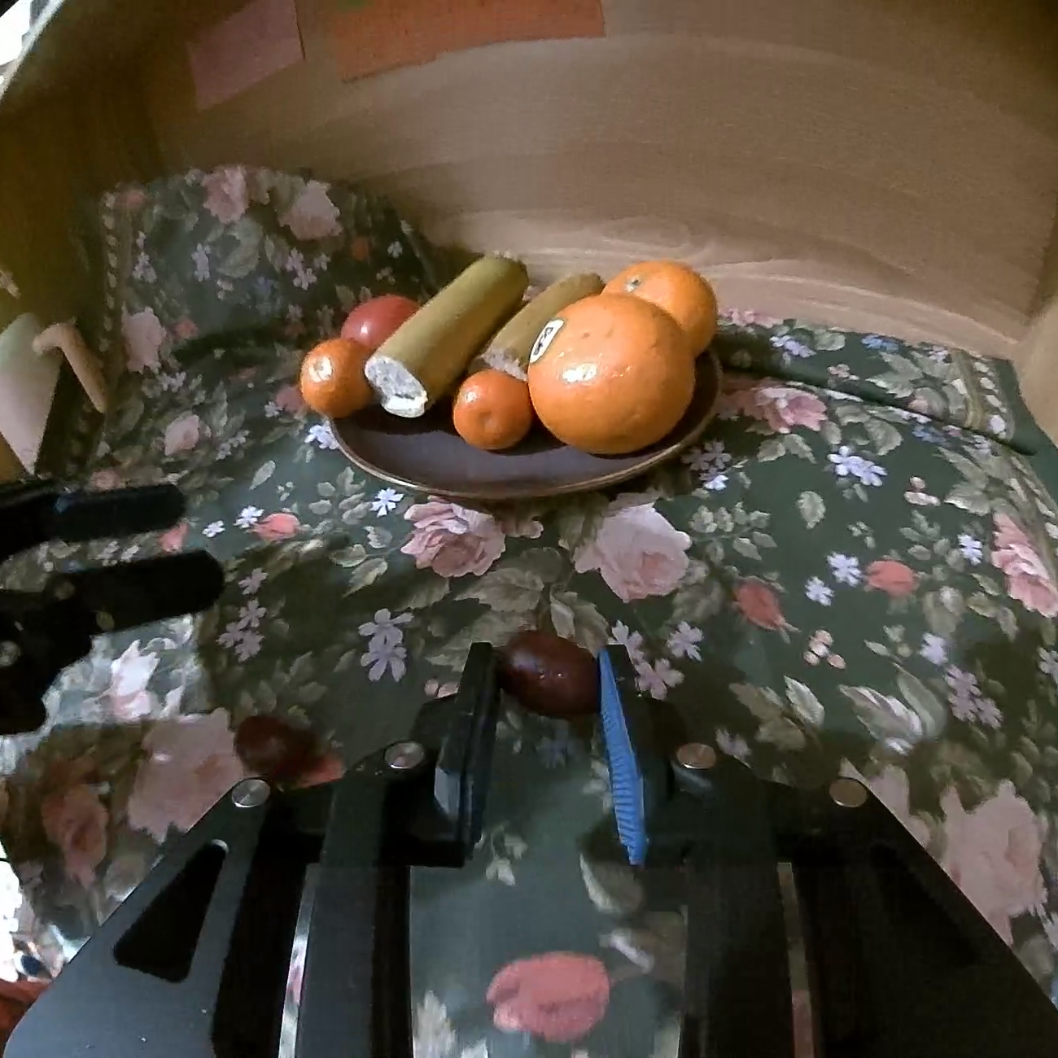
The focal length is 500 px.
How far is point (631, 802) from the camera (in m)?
0.075
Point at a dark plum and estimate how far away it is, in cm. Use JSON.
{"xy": [548, 672], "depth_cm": 11.6}
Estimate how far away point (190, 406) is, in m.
0.284
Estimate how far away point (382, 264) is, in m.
0.305
